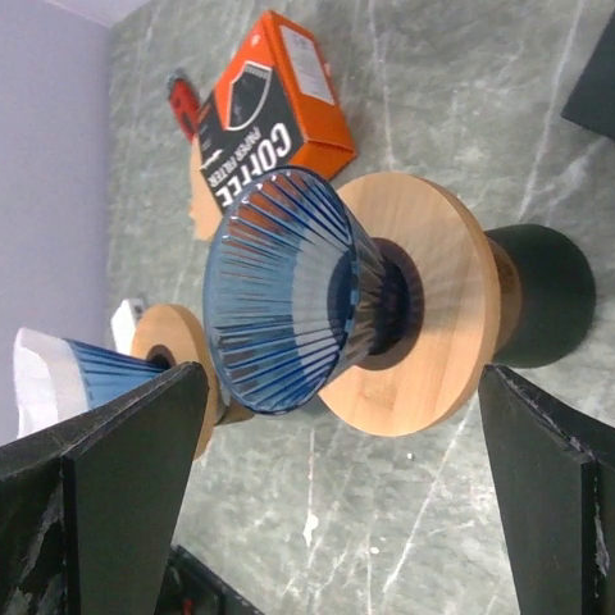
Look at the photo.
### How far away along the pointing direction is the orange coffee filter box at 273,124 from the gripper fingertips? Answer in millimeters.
Around 322 mm forward.

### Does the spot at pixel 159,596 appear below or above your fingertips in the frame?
The spot at pixel 159,596 appears below the fingertips in the frame.

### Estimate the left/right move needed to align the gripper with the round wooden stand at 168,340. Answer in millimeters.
My estimate is 138 mm left.

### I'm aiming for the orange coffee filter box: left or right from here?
Left!

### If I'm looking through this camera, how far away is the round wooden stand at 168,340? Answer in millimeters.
About 403 mm.

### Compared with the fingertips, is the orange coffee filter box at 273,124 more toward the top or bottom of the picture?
The orange coffee filter box at 273,124 is nearer the top of the picture than the fingertips.

